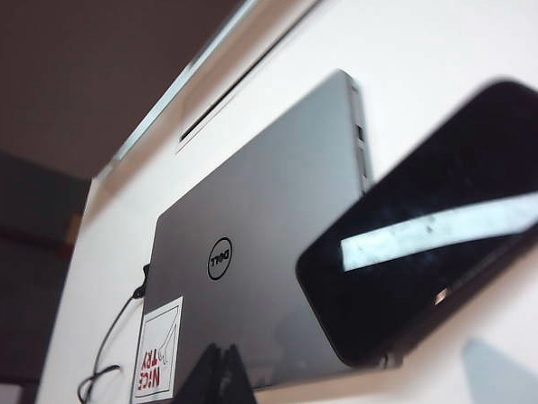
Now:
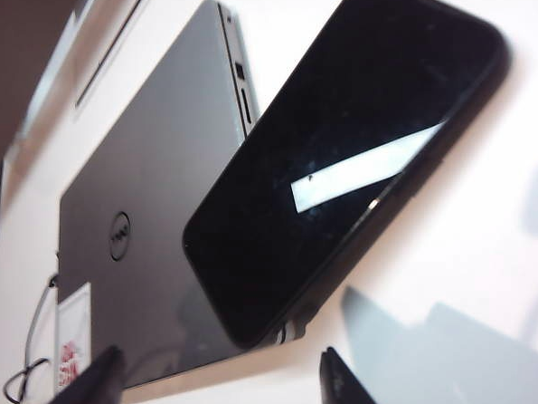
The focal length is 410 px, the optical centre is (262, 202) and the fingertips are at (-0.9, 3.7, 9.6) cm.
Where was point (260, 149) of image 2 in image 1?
[381, 200]
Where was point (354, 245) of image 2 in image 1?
[467, 290]
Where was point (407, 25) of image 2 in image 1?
[530, 119]
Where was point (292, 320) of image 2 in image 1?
[394, 350]
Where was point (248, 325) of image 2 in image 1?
[356, 347]
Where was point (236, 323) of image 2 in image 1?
[344, 344]
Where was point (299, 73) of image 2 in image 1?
[428, 145]
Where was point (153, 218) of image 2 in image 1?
[258, 247]
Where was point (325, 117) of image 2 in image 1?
[448, 180]
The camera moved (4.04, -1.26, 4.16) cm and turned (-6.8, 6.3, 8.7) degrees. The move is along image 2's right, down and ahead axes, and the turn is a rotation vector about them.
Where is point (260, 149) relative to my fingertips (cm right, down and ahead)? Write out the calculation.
In image 1: (381, 200)
Lens distortion: small
Without the rotation = (381, 200) rotated by (6.8, -6.3, -8.7) degrees = (329, 137)
Parallax in x = 329 − 260 = 69 px
Pixels from centre = 329 − 262 = 67 px
Depth = (focal length × move right − pixels from centre × move ahead) / parallax = (410 × 4.04 − 67 × 4.16) / 69 = (1656.4 − 278.72) / 69 = 1377.68 / 69 = 20.0 cm
Right of the camera = (x − centre x) × depth / focal length = (260 − 262) × 20.0 / 410 = -0.1 cm
Down from the camera = (y − centre y) × depth / focal length = (149 − 202) × 20.0 / 410 = -2.6 cm
Offset = (right, down, depth) − fingertips = (-0.1, -2.6, 20.0) − (-0.9, 3.7, 9.6) = (0.8, -6.3, 10.4) cm
Between the fingers? no
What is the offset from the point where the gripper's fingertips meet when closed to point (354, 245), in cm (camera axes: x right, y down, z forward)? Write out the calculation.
In image 1: (467, 290)
Lens distortion: small
Without the rotation = (467, 290) rotated by (6.8, -6.3, -8.7) degrees = (418, 211)
Parallax in x = 418 − 354 = 64 px
Pixels from centre = 418 − 262 = 156 px
Depth = (focal length × move right − pixels from centre × move ahead) / parallax = (410 × 4.04 − 156 × 4.16) / 64 = (1656.4 − 648.96) / 64 = 1007.44 / 64 = 15.7 cm
Right of the camera = (x − centre x) × depth / focal length = (354 − 262) × 15.7 / 410 = 3.5 cm
Down from the camera = (y − centre y) × depth / focal length = (245 − 202) × 15.7 / 410 = 1.6 cm
Offset = (right, down, depth) − fingertips = (3.5, 1.6, 15.7) − (-0.9, 3.7, 9.6) = (4.4, -2.1, 6.1) cm
Between the fingers? no
